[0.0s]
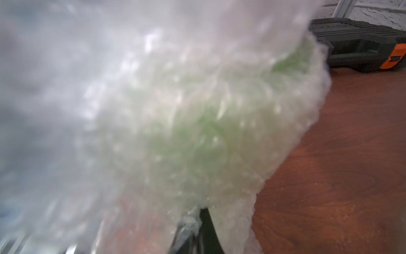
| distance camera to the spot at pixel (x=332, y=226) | 0.14m |
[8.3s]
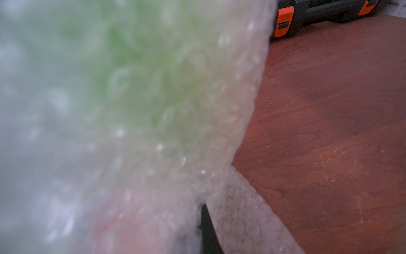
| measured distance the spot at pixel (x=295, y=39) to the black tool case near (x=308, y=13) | 0.06m |
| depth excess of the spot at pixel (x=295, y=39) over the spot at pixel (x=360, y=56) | 0.07m |
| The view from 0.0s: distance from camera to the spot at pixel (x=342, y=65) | 0.35m |
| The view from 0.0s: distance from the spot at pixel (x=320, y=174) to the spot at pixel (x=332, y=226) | 0.06m |
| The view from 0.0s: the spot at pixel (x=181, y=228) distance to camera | 0.07m |
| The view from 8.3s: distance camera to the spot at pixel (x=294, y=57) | 0.27m |
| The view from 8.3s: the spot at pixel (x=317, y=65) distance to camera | 0.24m |
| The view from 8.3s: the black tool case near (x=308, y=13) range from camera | 0.31m |
